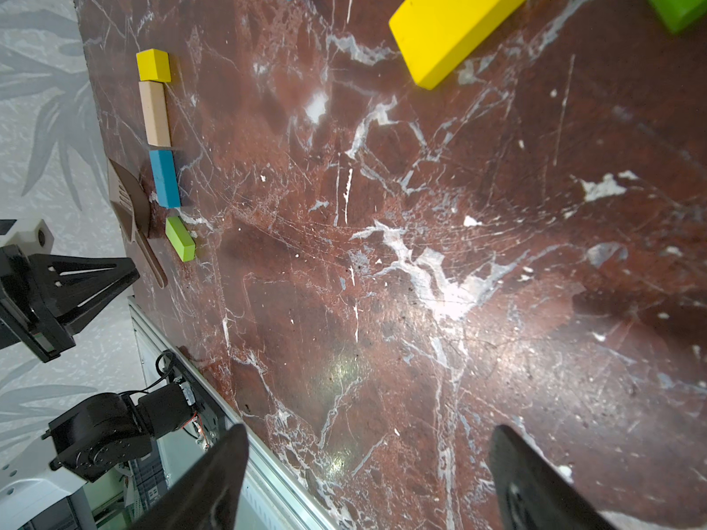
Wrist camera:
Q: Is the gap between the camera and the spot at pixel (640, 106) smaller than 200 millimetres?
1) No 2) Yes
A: 2) Yes
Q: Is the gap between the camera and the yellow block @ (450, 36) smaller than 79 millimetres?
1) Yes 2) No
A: 2) No
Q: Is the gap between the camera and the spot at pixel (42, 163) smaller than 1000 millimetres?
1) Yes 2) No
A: 1) Yes
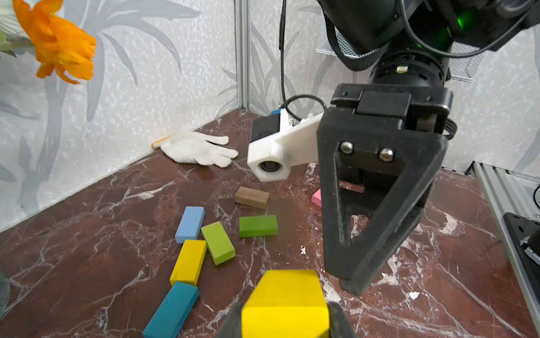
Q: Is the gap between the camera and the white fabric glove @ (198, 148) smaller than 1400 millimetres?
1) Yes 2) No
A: 1) Yes
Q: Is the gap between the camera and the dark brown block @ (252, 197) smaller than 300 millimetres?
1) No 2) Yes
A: 1) No
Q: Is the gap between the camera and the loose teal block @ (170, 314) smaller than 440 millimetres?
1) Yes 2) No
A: 1) Yes
